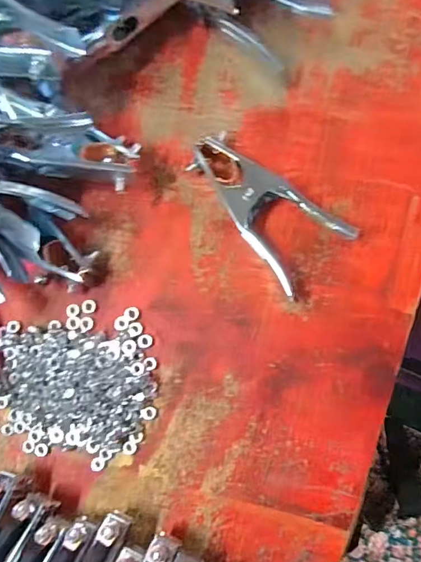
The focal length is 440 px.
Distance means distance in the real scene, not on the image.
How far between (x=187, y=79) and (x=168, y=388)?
0.975 feet

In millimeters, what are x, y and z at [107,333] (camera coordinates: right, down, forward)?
(-99, 53, 433)

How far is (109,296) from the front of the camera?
0.443 metres

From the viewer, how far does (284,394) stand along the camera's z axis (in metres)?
0.386

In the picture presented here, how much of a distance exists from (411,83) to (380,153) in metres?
0.065

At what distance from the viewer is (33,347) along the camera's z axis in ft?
1.454

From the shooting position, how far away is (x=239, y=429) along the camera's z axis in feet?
1.277

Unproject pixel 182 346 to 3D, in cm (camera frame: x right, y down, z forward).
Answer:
(-2.6, 6.4, 41.5)

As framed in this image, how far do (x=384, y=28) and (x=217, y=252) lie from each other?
9.67 inches

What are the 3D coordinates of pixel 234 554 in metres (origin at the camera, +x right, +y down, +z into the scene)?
(0.021, 0.251, 0.367)

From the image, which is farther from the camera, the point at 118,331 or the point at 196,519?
the point at 118,331

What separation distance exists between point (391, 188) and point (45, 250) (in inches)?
12.81

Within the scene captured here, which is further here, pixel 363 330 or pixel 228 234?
pixel 228 234

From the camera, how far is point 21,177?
43.3cm

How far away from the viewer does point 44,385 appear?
417mm

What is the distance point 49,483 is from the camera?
419mm

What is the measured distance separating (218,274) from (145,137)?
0.152 metres

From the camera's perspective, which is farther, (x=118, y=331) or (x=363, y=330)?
(x=118, y=331)

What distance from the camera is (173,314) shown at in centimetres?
42.5

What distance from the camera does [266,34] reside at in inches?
17.69

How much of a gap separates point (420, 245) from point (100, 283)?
301 millimetres
